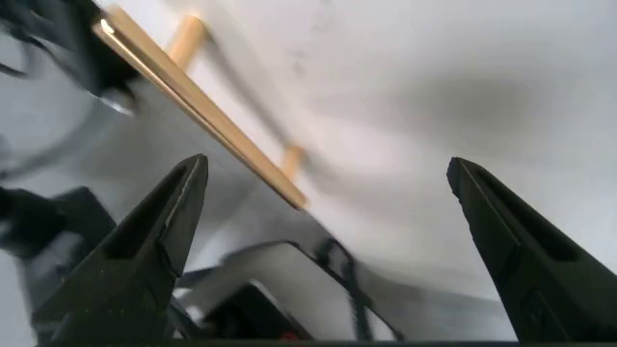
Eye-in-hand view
Q: How far into the scene is the spot at pixel (205, 251), counting from the camera (cm)? Digits only.
A: 97
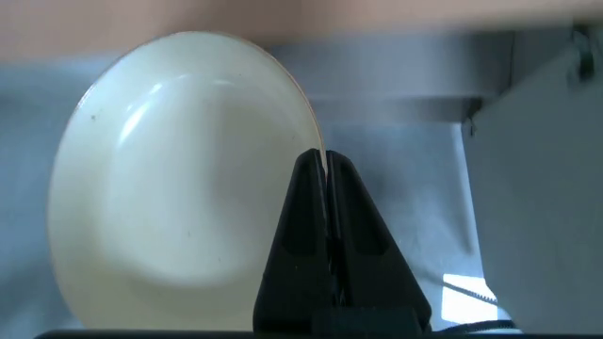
Q: How far into the scene is the spot at pixel (446, 227), counting from the camera (cm)? Digits only.
A: 88
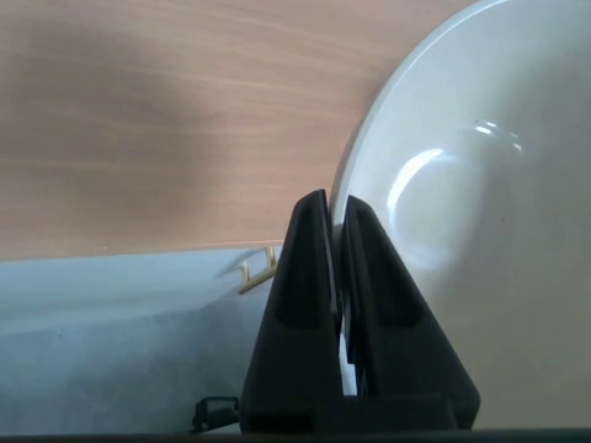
Q: How far into the scene is the spot at pixel (148, 181), counting from the camera (cm)? Digits only.
A: 27
